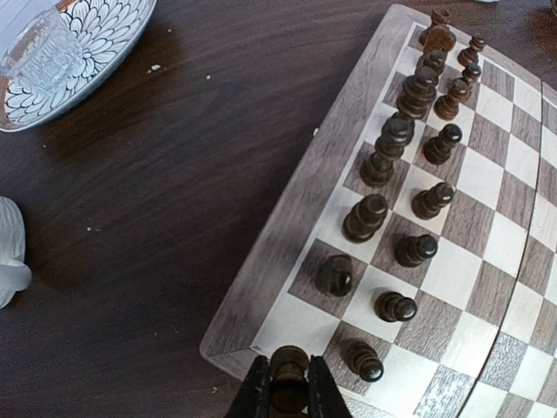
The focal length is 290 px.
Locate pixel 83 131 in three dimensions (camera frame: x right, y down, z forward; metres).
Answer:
(-0.172, -0.072, 0.200)

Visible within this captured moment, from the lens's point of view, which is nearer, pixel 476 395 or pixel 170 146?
pixel 476 395

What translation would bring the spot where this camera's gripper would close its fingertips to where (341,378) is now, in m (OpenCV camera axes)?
(0.026, 0.026, 0.034)

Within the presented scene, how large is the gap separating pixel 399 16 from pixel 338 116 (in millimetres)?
117

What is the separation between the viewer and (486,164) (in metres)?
0.149

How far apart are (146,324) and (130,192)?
90 mm

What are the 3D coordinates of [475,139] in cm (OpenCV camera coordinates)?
(11.8, -4.9, 15.3)

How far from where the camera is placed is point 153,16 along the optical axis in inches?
9.07

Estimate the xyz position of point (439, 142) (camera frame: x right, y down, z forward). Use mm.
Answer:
(81, -40, 137)

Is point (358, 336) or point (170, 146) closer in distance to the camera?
point (358, 336)

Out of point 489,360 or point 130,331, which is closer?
point 489,360

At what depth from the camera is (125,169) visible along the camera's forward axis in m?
0.188

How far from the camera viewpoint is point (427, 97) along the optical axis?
11.2cm

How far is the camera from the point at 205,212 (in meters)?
0.177

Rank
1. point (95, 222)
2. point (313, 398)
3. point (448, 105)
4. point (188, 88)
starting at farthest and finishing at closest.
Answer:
1. point (188, 88)
2. point (95, 222)
3. point (448, 105)
4. point (313, 398)

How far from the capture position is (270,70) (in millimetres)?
201

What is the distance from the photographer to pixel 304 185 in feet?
0.500

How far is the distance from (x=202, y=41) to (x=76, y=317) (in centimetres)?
24.1

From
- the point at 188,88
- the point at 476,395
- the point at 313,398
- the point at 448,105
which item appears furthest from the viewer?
the point at 188,88

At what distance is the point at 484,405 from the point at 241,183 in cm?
20.0

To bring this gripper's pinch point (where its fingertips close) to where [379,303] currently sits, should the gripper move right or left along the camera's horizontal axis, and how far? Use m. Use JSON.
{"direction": "right", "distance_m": 0.043}

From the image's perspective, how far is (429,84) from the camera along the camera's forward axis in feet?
0.345

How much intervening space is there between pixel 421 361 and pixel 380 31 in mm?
216

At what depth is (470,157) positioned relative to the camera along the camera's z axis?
0.495 ft

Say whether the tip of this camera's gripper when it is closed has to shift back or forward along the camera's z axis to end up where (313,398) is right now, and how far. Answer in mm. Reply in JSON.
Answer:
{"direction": "back", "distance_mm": 28}

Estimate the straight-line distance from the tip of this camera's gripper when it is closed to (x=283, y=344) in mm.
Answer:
42

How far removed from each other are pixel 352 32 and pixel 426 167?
14.1 cm
